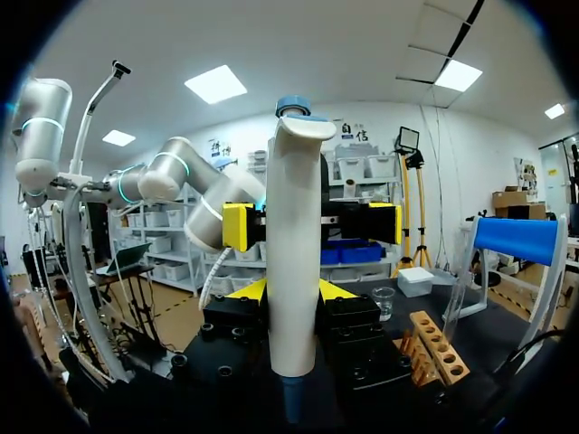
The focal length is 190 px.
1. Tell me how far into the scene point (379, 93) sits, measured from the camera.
Approximately 206.8 centimetres.
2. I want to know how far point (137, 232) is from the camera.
282.3 centimetres, roughly.
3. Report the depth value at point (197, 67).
That's 140.8 centimetres.
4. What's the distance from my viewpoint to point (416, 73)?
That's 147.5 centimetres.
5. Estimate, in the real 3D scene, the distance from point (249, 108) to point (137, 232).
Close to 311.6 centimetres.
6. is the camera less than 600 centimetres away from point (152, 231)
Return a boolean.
true
